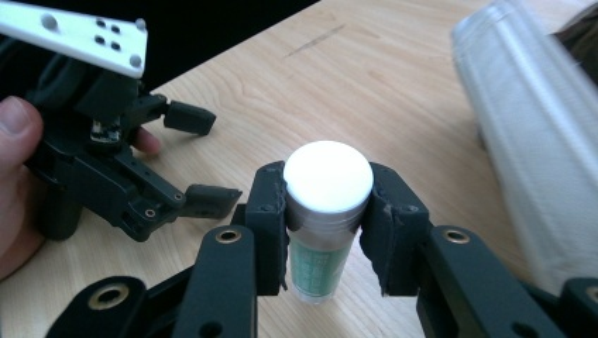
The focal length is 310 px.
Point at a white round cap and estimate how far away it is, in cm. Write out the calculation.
Position in the image: (329, 176)
Opposite edges: (284, 176), (373, 176)
Span in pixels = 373 - 284 = 89 px
Actual span ≈ 2.6 cm
Depth = focal length · actual span / span in pixels = 310 · 2.6 / 89 = 9.1 cm
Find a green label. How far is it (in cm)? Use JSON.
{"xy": [316, 265], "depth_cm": 11.4}
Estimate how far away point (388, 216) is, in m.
0.078
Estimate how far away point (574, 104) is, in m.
0.099
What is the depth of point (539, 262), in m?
0.095
